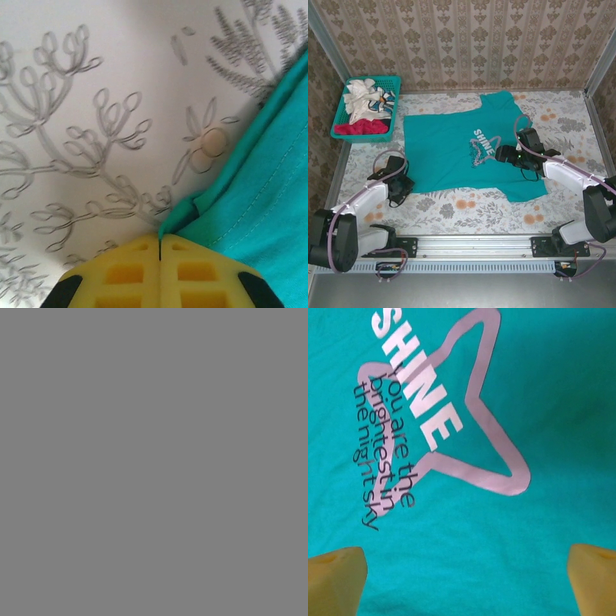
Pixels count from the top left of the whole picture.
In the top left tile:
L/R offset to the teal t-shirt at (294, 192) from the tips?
2.1 in to the right to line up with the teal t-shirt at (294, 192).

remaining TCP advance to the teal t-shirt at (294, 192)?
About 0.5 in along the axis.

